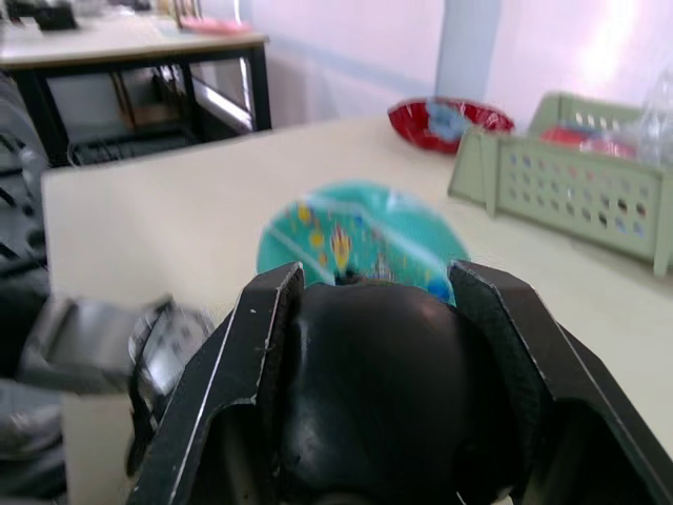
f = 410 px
| closer one (the spot at pixel column 285, row 347, the spot at pixel column 382, row 245) | spot at pixel column 285, row 347 |
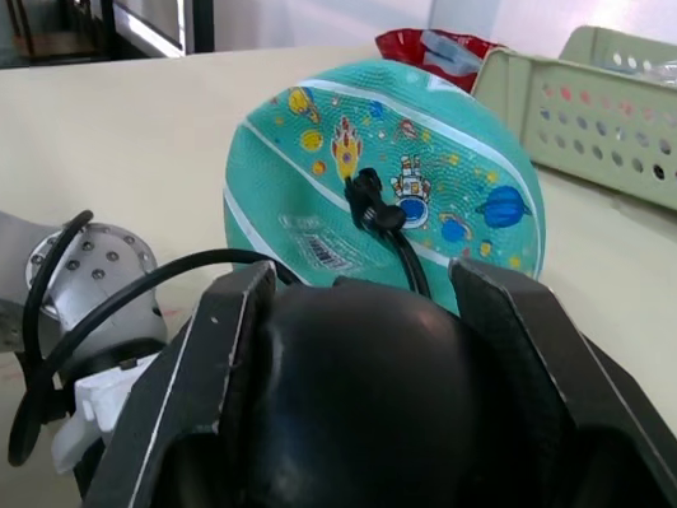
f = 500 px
| closer one (the spot at pixel column 484, row 71, the spot at pixel column 533, row 209) | spot at pixel column 533, row 209 |
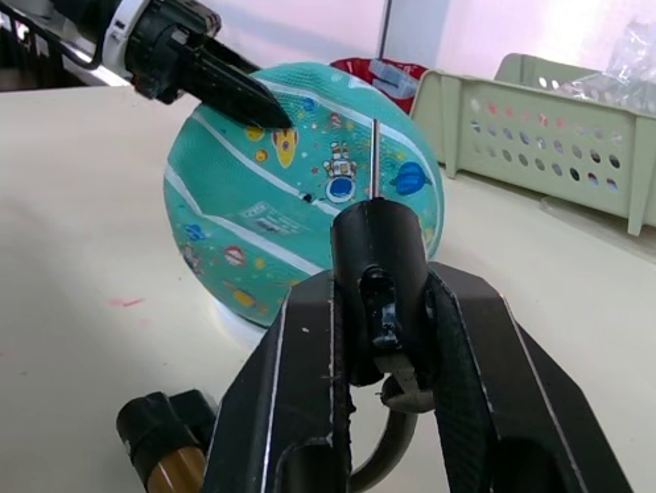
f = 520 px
| closer one (the spot at pixel column 630, row 124, the spot at pixel column 232, row 159) | spot at pixel column 232, row 159 |
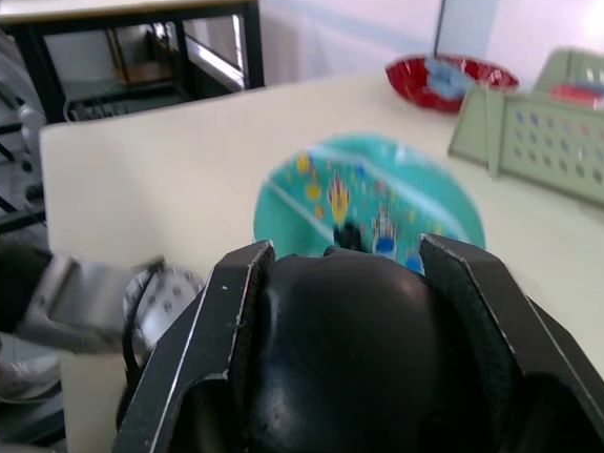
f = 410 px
| closer one (the black handle seen at column 357, row 376, the spot at pixel column 170, row 302) | black handle seen at column 357, row 376 |
